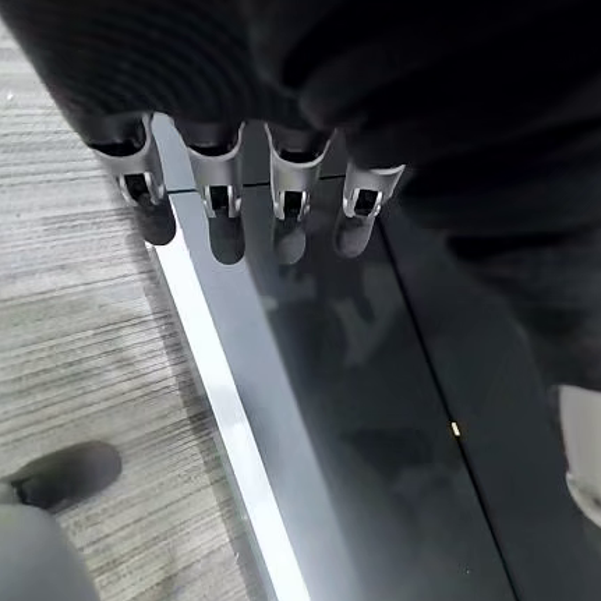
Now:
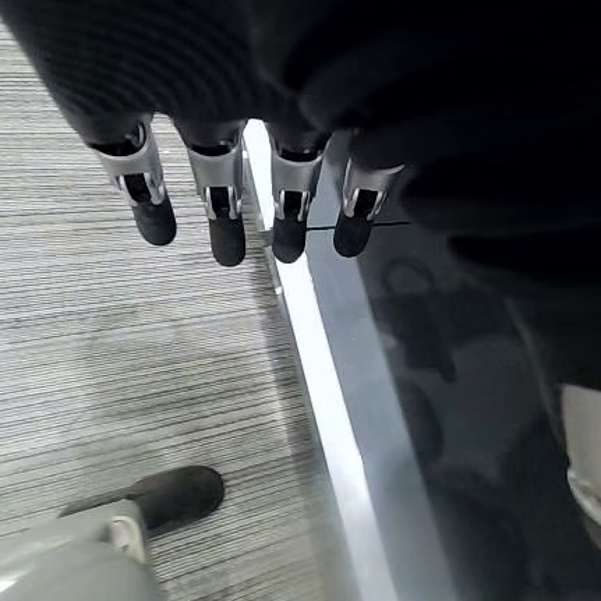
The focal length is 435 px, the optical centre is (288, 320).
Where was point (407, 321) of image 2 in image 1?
[287, 282]
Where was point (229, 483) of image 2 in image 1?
[125, 453]
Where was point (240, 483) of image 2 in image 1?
[137, 451]
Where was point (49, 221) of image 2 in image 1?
out of view
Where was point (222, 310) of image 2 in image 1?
[100, 279]
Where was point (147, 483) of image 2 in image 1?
[33, 467]
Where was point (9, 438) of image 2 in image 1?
out of view
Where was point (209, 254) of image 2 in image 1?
[79, 218]
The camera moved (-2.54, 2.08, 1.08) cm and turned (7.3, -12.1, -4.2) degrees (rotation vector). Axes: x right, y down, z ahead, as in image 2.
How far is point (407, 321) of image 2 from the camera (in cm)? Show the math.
In image 1: (287, 282)
Lens distortion: small
With the camera's turn undone = (287, 282) rotated by (-7.3, 12.1, 4.2) degrees = (381, 341)
Shift in x = 381 − 407 = -26 px
Pixels from centre = 381 − 288 = 93 px
Depth = (focal length × move right − pixels from centre × move ahead) ÷ shift = (435 × (-2.54) − 93 × 1.08) ÷ (-26) = (-1104.9 − 100.44) ÷ (-26) = -1205.34 ÷ (-26) = 46.4 cm
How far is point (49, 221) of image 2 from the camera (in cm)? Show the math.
In image 1: out of view, so can't triangulate
Estimated depth ≈ 53.8 cm
